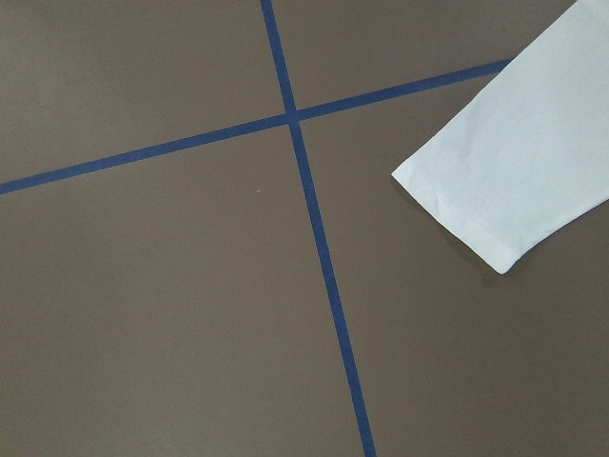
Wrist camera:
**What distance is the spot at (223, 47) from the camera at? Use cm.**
From where the picture was taken, the spot at (223, 47) is about 41.4 centimetres away.

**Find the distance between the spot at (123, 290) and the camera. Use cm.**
The photo places the spot at (123, 290) at a depth of 41.3 centimetres.

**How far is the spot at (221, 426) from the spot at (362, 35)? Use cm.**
The distance separating the spot at (221, 426) and the spot at (362, 35) is roughly 38.0 centimetres.

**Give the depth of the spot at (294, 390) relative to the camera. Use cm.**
By my estimate, the spot at (294, 390) is 40.0 centimetres from the camera.

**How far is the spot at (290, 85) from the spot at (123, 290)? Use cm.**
Between the spot at (290, 85) and the spot at (123, 290), the distance is 24.7 centimetres.

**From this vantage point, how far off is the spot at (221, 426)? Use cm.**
Relative to the camera, the spot at (221, 426) sits at a depth of 40.3 centimetres.

